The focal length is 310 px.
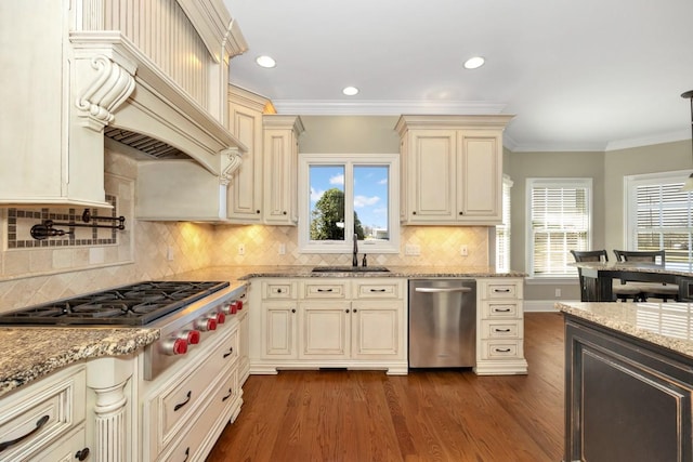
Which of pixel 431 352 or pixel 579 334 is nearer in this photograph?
pixel 579 334

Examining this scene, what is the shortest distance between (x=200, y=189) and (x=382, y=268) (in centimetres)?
183

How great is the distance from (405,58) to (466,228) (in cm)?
186

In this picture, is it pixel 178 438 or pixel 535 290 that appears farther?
pixel 535 290

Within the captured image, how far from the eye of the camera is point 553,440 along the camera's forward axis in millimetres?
1931

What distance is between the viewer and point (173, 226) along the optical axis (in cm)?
260

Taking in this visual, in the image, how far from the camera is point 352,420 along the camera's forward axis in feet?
6.94

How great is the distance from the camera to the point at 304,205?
344 cm

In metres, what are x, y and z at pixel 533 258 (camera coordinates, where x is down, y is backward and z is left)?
(0.45, -5.10, -3.09)

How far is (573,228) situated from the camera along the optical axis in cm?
514

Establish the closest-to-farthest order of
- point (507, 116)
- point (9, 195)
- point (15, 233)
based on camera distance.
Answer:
1. point (9, 195)
2. point (15, 233)
3. point (507, 116)

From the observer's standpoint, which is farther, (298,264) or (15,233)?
(298,264)

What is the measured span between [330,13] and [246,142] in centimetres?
135

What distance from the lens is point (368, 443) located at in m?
1.89

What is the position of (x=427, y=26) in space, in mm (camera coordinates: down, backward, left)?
(-1458, -2197, -575)

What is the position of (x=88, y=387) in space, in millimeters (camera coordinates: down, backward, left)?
(497, -977, 818)

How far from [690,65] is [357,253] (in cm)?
345

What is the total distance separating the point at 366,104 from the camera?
3414mm

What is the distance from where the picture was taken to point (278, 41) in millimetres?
2385

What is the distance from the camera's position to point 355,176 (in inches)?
138

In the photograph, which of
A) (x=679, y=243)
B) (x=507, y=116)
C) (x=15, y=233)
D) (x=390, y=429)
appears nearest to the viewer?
(x=15, y=233)

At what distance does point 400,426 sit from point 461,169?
2341 mm

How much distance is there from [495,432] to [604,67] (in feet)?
10.4
